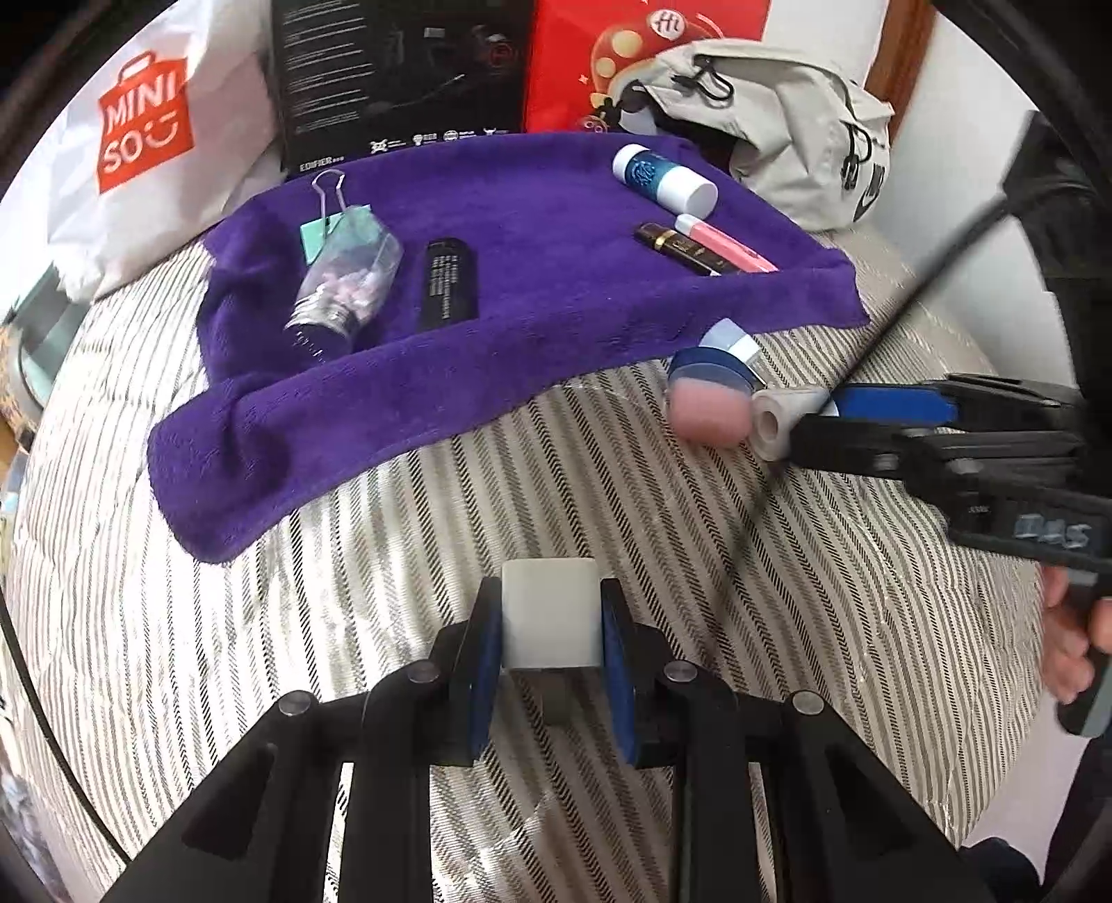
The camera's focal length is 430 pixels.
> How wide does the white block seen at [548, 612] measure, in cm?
Around 2.5 centimetres across.
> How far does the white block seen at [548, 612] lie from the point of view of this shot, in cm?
The camera is 10.2 centimetres from the white block seen at [548, 612].
